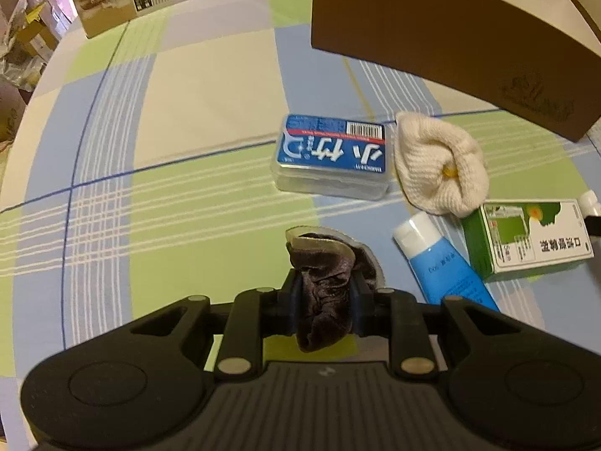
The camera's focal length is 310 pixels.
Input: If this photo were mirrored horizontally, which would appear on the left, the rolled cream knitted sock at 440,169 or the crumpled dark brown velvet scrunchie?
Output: The rolled cream knitted sock.
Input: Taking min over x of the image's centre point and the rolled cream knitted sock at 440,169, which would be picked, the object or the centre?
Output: The centre.
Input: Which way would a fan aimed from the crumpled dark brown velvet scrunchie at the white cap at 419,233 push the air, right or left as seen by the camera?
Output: Right.
